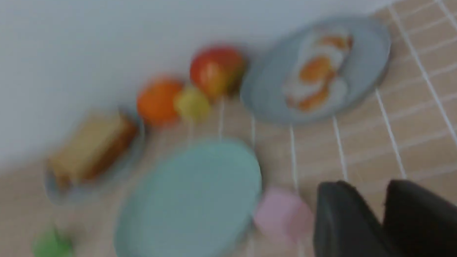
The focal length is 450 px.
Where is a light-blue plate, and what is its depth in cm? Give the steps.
Pixel: (363, 69)
Opposite edges: (246, 106), (389, 36)
Apparent size = √((389 − 246)² + (106 − 36)²) = 159 px
Real size ≈ 18.2 cm
Distance = focal length × real size ÷ apparent size = 450 × 18.2 ÷ 159 = 51.5 cm
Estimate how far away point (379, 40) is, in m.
0.517
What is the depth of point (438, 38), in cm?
47.3
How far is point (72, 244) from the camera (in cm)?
56.1
